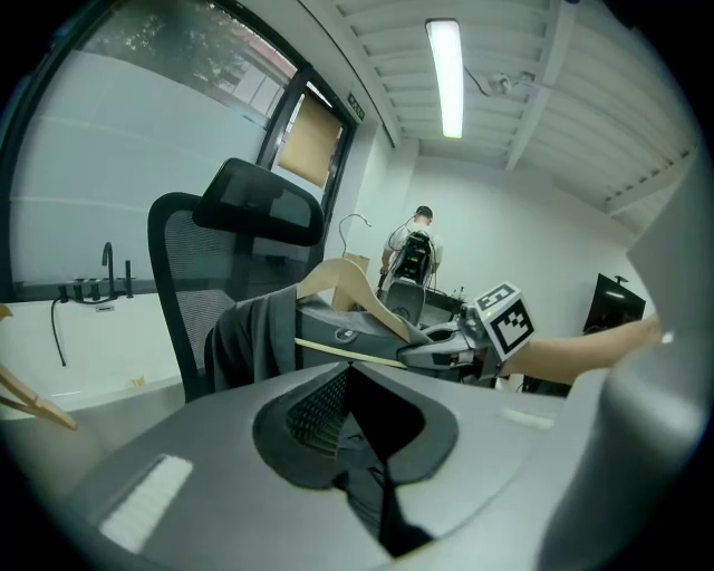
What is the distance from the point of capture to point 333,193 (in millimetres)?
1846

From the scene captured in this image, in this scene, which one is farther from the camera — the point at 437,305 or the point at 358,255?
the point at 358,255

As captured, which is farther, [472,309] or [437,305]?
[437,305]

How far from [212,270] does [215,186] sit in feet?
0.620

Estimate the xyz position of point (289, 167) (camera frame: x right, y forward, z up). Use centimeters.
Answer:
(-59.0, 131.2, 106.0)

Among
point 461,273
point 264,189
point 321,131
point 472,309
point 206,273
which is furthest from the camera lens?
point 461,273

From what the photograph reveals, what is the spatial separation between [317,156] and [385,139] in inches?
42.06

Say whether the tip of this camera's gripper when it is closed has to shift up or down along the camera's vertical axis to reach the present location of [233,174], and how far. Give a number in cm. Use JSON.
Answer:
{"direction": "up", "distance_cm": 28.9}

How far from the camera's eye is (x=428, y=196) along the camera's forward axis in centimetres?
207.2

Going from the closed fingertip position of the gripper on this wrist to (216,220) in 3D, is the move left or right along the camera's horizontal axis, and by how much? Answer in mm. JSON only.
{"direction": "left", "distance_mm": 310}

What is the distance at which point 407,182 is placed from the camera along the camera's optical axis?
6.916ft

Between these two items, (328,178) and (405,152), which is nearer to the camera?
(328,178)

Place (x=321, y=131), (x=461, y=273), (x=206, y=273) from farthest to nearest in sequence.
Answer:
(x=461, y=273) → (x=321, y=131) → (x=206, y=273)

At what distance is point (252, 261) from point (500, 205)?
265.5 cm

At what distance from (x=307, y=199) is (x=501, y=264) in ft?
7.674

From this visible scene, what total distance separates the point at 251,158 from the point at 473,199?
248.6 cm

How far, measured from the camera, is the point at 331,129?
1504mm

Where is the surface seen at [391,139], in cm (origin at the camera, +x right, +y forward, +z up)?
(53.0, 196.8, 207.0)

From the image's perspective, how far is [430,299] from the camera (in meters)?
1.745

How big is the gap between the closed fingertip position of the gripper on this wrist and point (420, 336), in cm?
15.8

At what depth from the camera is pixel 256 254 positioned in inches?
16.61

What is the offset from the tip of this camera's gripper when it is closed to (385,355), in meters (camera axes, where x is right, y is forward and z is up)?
(0.038, 0.124, -0.052)

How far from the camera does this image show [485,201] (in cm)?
173.6

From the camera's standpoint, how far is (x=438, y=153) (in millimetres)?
1939

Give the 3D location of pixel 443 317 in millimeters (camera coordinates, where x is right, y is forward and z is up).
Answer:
(1087, 1896, -412)

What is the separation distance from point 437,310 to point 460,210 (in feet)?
4.426

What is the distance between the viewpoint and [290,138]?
118.5 cm
